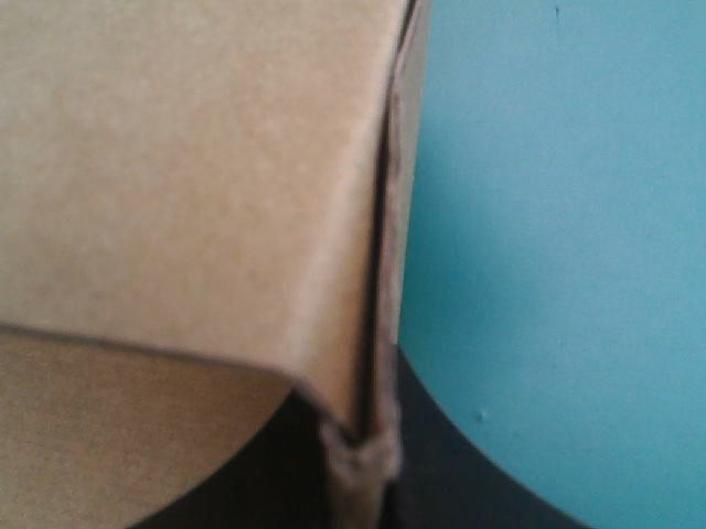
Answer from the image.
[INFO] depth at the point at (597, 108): 21.6 cm
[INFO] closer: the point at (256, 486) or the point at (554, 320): the point at (256, 486)
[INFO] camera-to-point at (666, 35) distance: 21.1 cm
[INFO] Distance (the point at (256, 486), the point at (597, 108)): 20.1 cm
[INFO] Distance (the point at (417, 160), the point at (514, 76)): 5.0 cm
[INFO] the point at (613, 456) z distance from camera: 22.3 cm
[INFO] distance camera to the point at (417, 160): 22.8 cm
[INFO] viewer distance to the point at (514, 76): 22.0 cm
